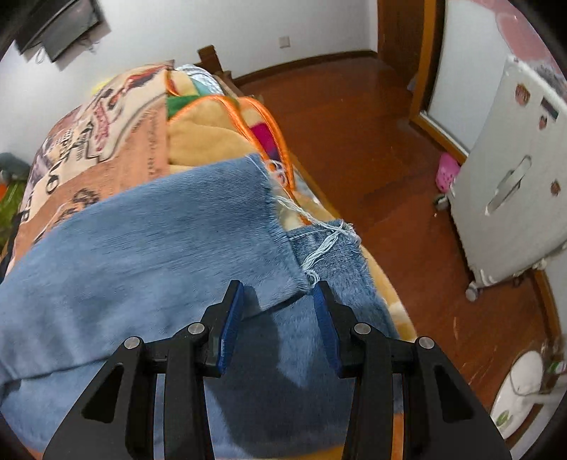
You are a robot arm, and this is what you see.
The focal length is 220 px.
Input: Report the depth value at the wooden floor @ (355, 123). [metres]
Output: 0.914 m
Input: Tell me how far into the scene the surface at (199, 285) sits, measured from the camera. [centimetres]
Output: 12.3 cm
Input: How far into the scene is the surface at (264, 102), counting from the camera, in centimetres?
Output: 111.1 cm
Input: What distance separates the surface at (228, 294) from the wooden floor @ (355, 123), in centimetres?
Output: 107.2 cm
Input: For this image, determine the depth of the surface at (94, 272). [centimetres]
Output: 10.7 cm
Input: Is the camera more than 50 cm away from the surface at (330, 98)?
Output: yes
